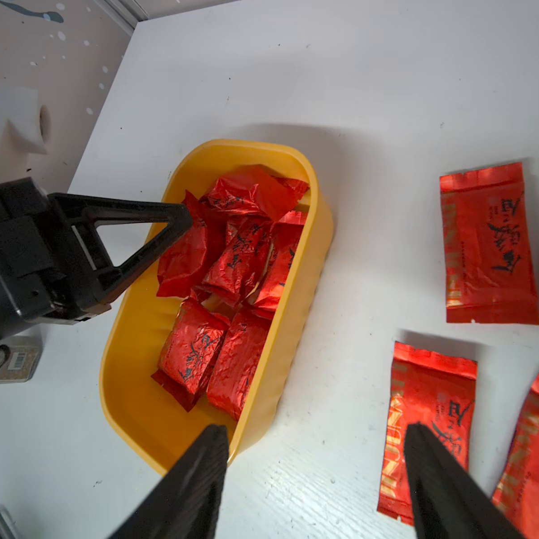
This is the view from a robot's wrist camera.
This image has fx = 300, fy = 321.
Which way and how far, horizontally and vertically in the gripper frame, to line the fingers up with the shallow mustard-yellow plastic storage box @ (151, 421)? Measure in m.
The in-plane displacement from the gripper axis to the shallow mustard-yellow plastic storage box @ (151, 421) amounts to 0.134 meters to the left and 0.130 meters down.

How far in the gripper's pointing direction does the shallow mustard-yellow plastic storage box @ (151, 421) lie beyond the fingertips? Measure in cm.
The shallow mustard-yellow plastic storage box @ (151, 421) is 10.5 centimeters ahead.

